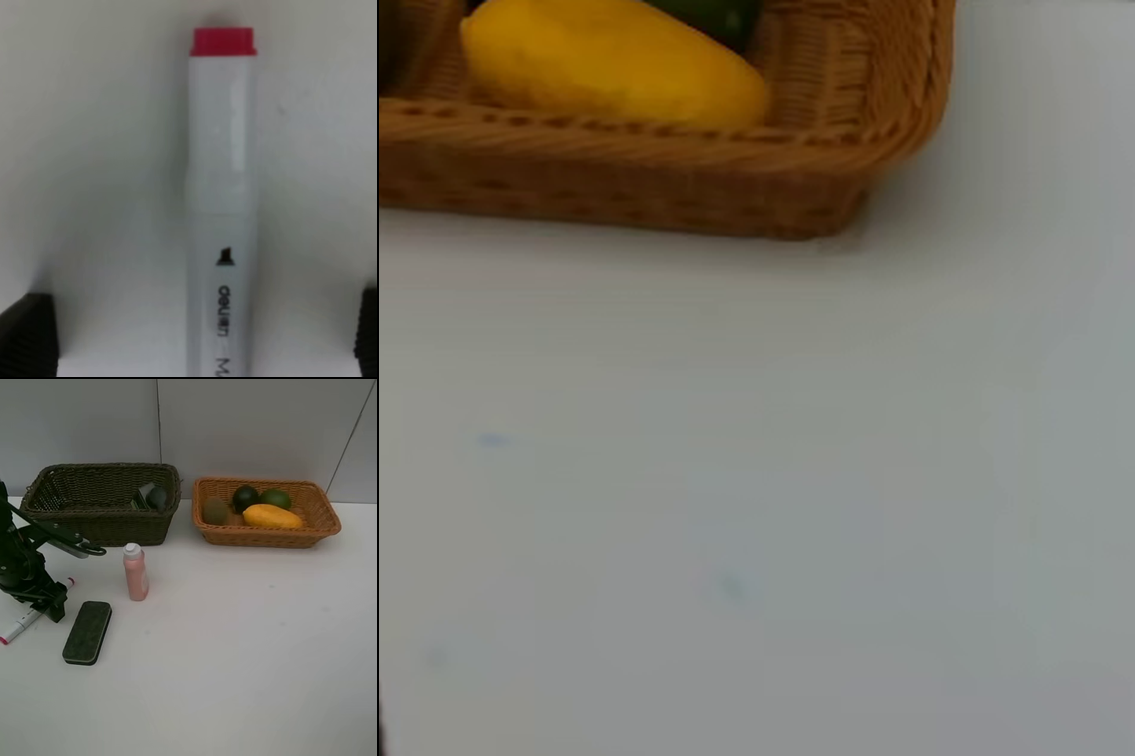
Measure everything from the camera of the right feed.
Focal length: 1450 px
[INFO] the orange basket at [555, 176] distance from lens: 53.9 cm
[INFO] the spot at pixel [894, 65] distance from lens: 58.0 cm
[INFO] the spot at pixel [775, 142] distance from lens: 51.0 cm
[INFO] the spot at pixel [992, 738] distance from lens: 41.9 cm
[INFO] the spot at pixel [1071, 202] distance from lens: 57.8 cm
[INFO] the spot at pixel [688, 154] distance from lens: 50.3 cm
